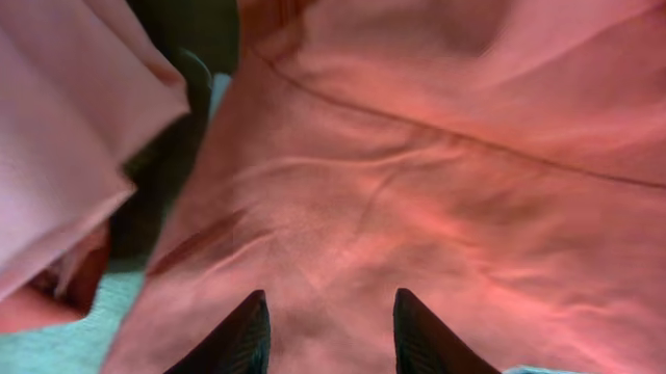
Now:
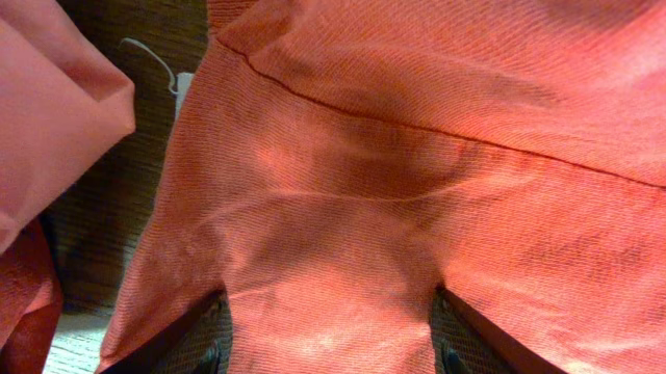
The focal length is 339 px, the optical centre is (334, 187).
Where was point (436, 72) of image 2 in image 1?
[401, 79]
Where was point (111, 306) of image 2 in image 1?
[150, 253]
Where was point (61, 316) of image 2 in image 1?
[109, 260]
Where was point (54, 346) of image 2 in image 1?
[101, 286]
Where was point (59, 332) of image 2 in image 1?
[106, 274]
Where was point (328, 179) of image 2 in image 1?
[324, 153]
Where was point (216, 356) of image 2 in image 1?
on the gripper
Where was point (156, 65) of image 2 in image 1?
[202, 67]
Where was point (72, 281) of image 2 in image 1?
[120, 231]
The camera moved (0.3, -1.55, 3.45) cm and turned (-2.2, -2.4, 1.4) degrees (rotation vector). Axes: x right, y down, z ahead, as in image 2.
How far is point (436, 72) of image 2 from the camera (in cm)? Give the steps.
In image 1: (401, 79)
Lens distortion: small
Corrected for the turn = (401, 79) rotated by (2.2, 2.4, -1.4) degrees = (414, 62)
Parallax in x = 414 - 436 = -22 px
Pixels from centre = 414 - 334 = 80 px
Depth = (focal length * move right - pixels from centre * move ahead) / parallax = (339 * 0.3 - 80 * 3.45) / (-22) = (101.7 - 276) / (-22) = -174.3 / (-22) = 7.9 cm
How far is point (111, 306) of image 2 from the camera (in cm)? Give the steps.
In image 1: (150, 253)
Lens distortion: small
Corrected for the turn = (150, 253) rotated by (2.2, 2.4, -1.4) degrees = (171, 243)
Parallax in y = 243 - 306 = -63 px
Pixels from centre = 243 - 187 = 56 px
Depth = (focal length * move down - pixels from centre * move ahead) / parallax = (339 * (-1.55) - 56 * 3.45) / (-63) = (-525.45 - 193.2) / (-63) = -718.65 / (-63) = 11.4 cm
